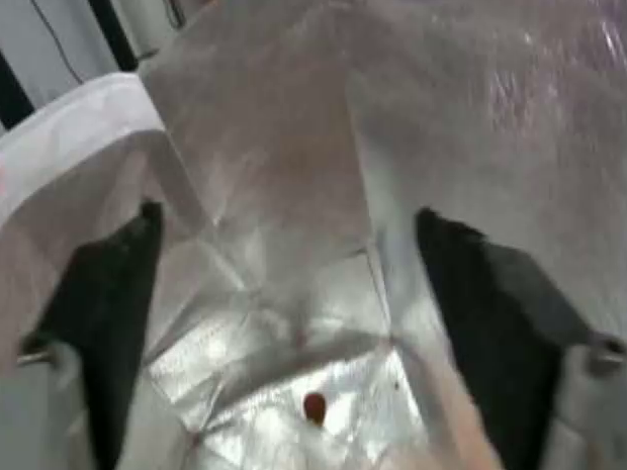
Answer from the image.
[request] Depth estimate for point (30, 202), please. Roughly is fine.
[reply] Close to 23 cm.
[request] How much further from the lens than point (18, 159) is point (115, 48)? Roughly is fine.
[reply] It's 110 cm deeper.
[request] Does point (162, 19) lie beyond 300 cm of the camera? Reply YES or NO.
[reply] NO
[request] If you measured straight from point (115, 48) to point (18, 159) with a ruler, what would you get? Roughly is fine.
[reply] 122 cm or so.
